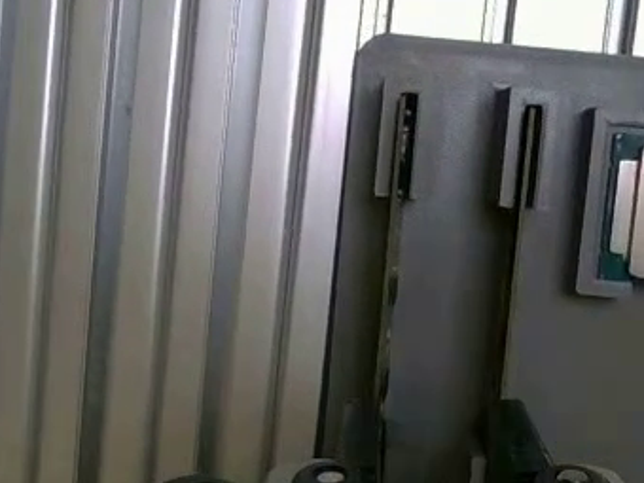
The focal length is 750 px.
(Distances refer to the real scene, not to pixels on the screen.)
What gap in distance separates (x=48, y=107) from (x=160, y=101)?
0.122 ft

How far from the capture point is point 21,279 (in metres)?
0.26

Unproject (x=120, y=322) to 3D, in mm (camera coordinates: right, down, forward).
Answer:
(-67, 27, 255)

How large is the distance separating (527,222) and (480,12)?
0.07 meters

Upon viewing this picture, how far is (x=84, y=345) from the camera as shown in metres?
0.26

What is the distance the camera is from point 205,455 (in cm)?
25.9

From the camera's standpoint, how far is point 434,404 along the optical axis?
0.796ft

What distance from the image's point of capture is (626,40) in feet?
0.78

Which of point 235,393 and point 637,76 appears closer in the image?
point 637,76

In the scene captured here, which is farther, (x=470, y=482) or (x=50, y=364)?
(x=50, y=364)

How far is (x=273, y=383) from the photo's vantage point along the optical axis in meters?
0.26

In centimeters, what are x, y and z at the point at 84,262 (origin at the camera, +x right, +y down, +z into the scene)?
(-7.9, 0.7, 25.4)

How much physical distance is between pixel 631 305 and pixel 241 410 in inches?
5.24

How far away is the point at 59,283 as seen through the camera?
0.836 feet

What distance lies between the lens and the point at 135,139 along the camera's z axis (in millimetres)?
249

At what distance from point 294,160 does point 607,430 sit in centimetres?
13.6

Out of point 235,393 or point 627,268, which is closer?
point 627,268

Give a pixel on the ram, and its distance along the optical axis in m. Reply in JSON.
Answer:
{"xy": [391, 275], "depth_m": 0.234}
